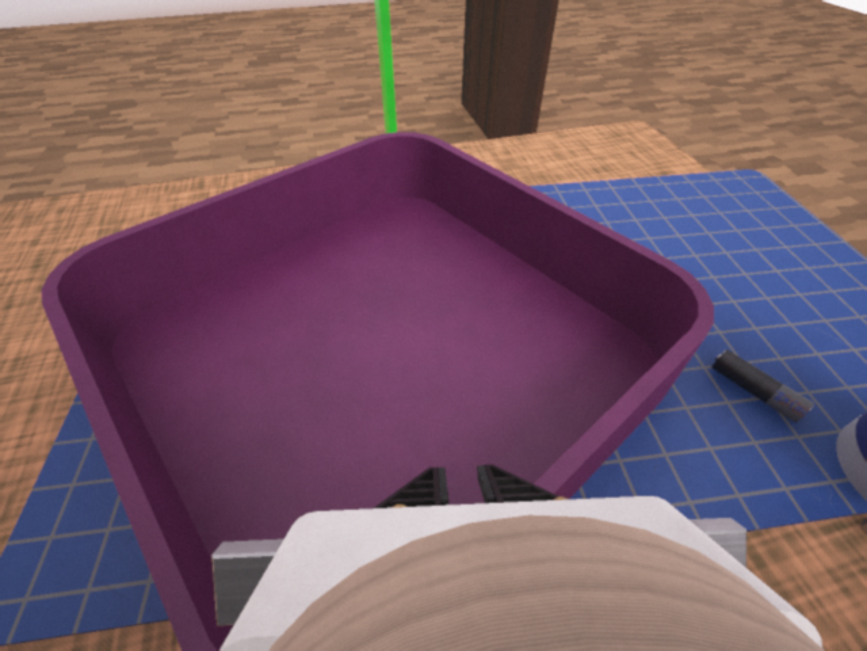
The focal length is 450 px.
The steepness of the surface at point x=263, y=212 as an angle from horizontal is 90 deg.
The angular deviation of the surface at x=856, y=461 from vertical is 0 deg.
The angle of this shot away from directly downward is 42 deg.
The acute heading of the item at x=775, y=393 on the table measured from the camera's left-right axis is 51 deg.
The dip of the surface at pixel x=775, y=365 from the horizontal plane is 0 deg.
